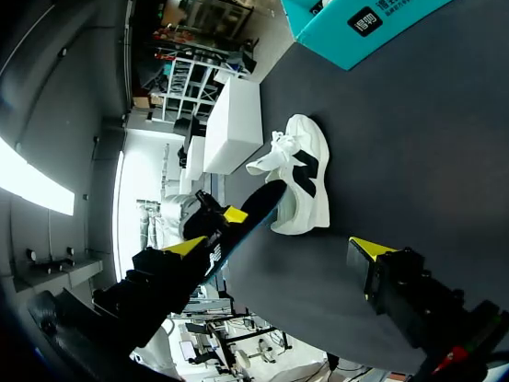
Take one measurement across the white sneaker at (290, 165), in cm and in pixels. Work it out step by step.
True size ≈ 24.1 cm
Opposite edges: (276, 132), (316, 227)
Size in pixels = √((316 − 276)² + (227 − 132)²) = 103 px
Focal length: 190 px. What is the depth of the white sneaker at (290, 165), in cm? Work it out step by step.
Depth = focal length × true size ÷ size in pixels = 190 × 24.1 ÷ 103 = 44.5 cm
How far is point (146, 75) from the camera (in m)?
2.647
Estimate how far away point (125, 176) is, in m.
3.686
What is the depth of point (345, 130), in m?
0.393
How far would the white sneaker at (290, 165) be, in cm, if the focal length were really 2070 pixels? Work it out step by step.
Depth = focal length × true size ÷ size in pixels = 2070 × 24.1 ÷ 103 = 484.3 cm
